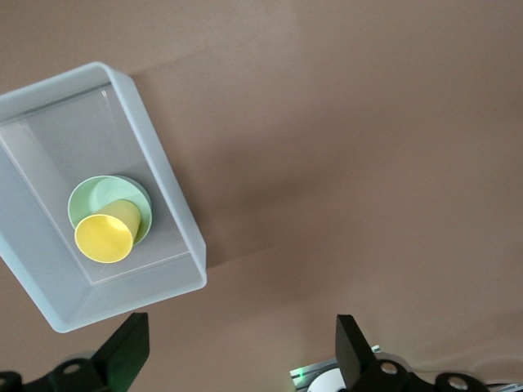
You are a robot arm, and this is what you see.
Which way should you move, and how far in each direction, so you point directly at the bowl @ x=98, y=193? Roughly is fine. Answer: 0.26 m left, 0.04 m up
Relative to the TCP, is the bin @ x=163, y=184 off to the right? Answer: Nope
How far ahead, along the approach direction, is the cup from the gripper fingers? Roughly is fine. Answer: 0.29 m
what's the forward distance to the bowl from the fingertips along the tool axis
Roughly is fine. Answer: 0.35 m
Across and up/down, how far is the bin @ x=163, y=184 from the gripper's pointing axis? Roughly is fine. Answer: 0.12 m left, 0.06 m up
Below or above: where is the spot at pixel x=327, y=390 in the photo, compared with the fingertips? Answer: Below
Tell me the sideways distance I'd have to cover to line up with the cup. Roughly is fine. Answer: 0.22 m left
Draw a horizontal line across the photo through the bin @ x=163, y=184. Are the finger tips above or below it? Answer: Below
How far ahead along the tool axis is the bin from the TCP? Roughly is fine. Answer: 0.25 m
